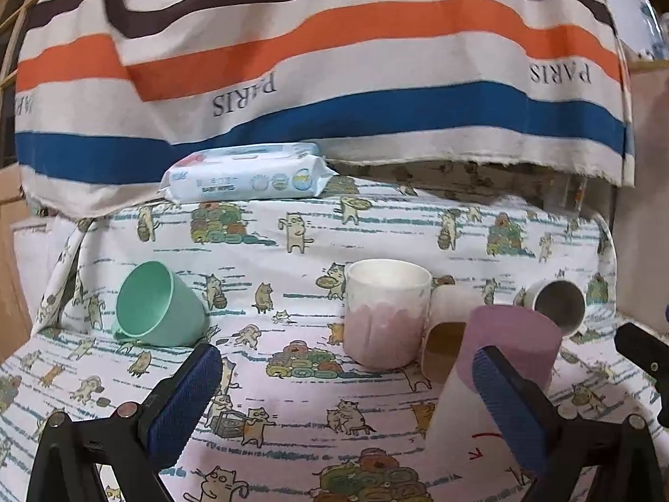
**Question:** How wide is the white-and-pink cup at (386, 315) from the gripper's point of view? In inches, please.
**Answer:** 3.0 in

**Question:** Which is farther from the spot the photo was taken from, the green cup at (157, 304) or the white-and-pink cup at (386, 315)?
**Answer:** the green cup

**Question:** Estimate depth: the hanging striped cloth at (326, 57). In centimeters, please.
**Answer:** 33.9 cm

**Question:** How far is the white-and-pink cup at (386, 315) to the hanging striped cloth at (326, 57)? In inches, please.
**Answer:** 13.4 in

